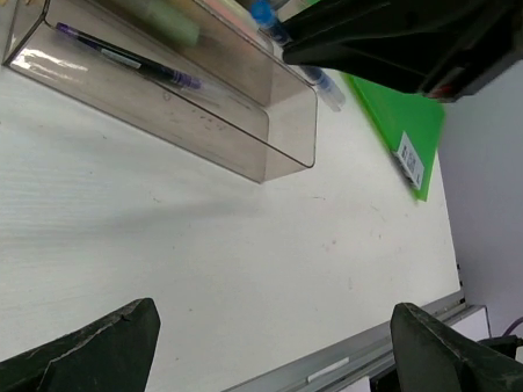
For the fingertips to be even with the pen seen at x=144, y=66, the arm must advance 9.6 in.
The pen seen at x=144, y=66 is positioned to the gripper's left.
